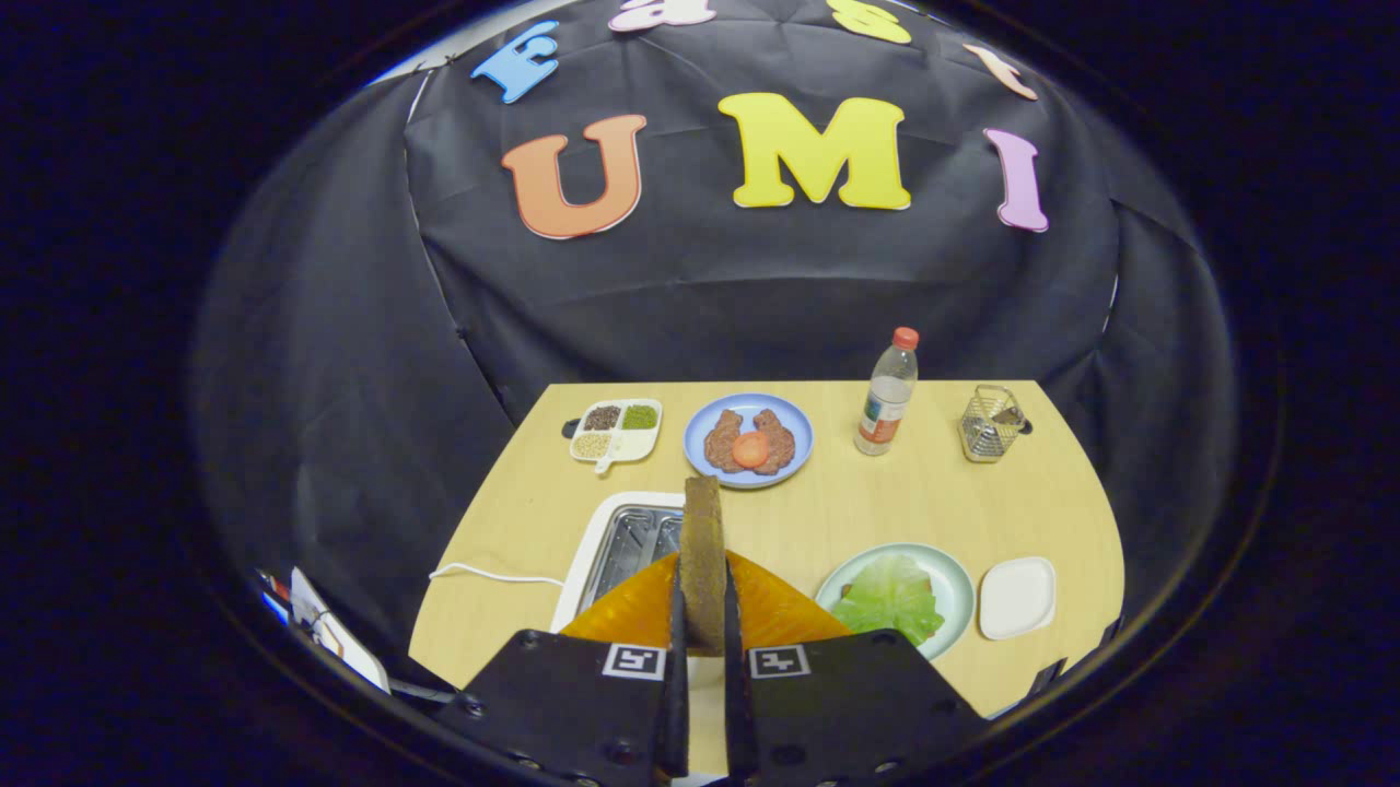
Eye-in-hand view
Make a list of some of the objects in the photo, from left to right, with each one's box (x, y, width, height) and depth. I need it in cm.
colorful foam letter: [502, 115, 144, 124], 54.2 cm
white divided tray: [570, 399, 93, 63], 54.7 cm
blue plate: [684, 393, 130, 96], 60.8 cm
brown meat piece: [704, 409, 41, 63], 53.6 cm
tomato slice: [732, 431, 37, 38], 51.2 cm
brown meat piece: [754, 409, 41, 66], 53.4 cm
light green plate: [815, 543, 161, 117], 29.0 cm
green lettuce: [831, 555, 113, 91], 30.1 cm
plastic bottle: [854, 327, 65, 128], 40.9 cm
metal wire basket: [961, 385, 65, 77], 39.6 cm

